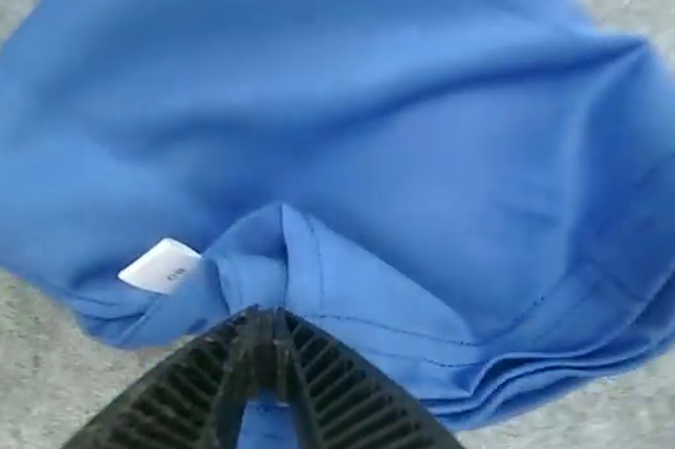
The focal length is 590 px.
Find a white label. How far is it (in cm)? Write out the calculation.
Pixel: (161, 268)
Edges: (146, 253), (178, 285)
Size in the image = sqrt((178 - 146)^2 + (285 - 253)^2) = 45 px
Actual size ≈ 1.3 cm
Distance from the camera = focal length * actual size / size in the image = 590 * 1.3 / 45 = 17.0 cm
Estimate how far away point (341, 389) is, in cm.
10.5
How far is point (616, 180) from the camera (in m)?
0.162
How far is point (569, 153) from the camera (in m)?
0.163
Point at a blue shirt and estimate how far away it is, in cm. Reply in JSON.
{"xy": [328, 111], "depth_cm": 15.6}
